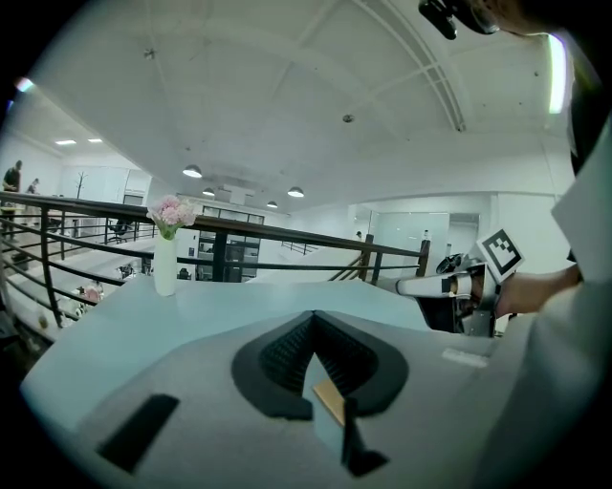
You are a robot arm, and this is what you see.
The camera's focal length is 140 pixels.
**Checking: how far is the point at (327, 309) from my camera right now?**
49.7 centimeters from the camera.

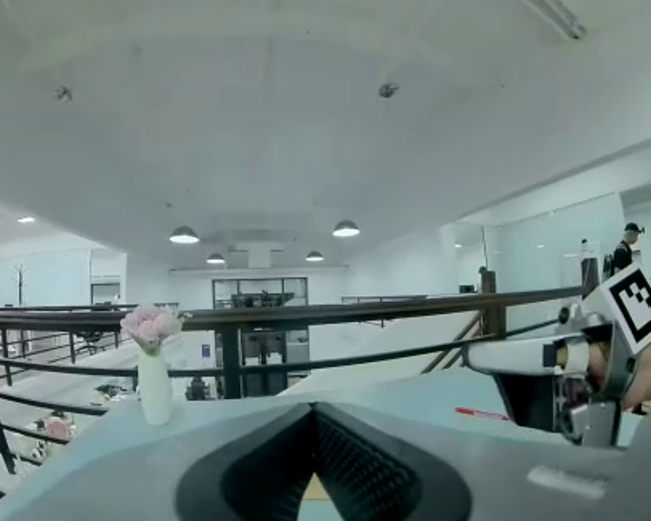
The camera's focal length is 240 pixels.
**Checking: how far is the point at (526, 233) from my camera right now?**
407.6 centimeters from the camera.

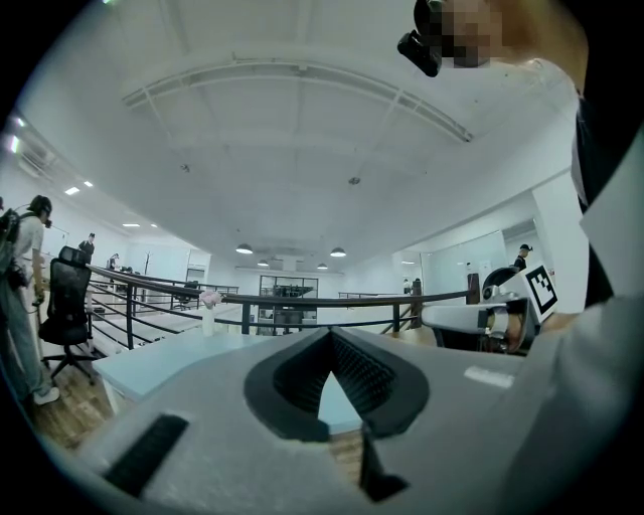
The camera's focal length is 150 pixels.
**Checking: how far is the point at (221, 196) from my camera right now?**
378.0 centimeters from the camera.

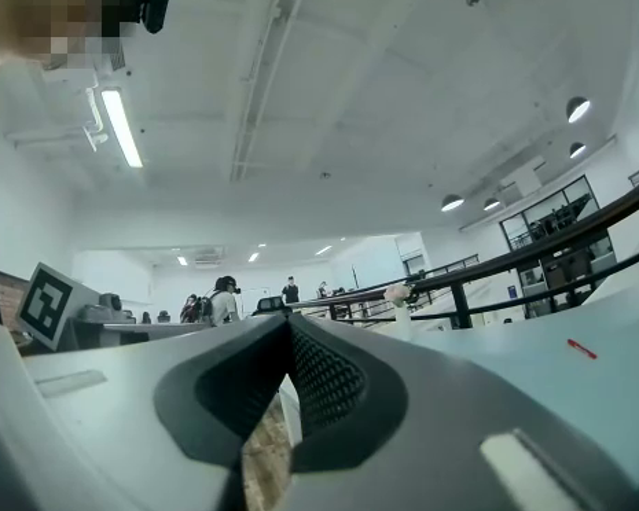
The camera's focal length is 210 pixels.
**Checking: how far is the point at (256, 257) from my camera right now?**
574.0 centimeters from the camera.

